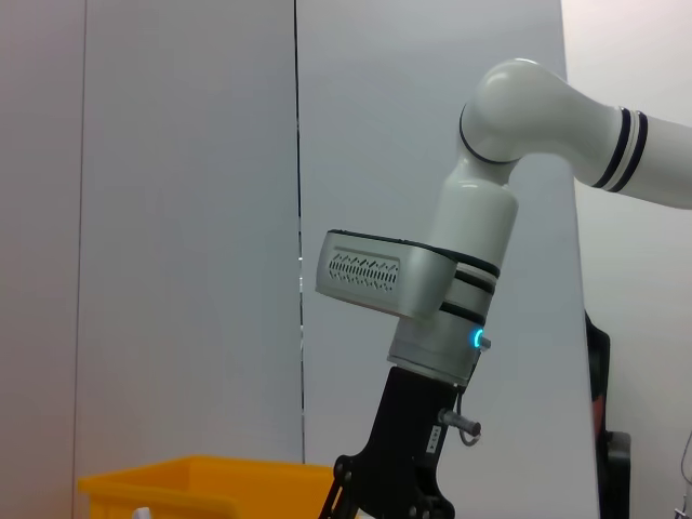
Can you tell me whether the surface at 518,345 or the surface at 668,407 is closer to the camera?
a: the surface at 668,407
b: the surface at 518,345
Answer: b
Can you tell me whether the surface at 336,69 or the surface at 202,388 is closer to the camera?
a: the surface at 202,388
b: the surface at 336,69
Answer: a
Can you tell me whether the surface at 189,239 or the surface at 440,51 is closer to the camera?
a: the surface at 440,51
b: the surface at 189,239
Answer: b
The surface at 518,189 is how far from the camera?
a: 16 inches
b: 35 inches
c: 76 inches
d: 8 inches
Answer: b
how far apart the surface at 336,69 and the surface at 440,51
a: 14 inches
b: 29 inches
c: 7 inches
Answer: c
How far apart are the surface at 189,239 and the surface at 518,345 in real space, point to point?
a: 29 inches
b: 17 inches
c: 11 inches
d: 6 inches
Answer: b
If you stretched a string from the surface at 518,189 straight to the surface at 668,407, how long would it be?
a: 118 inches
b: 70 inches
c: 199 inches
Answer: b
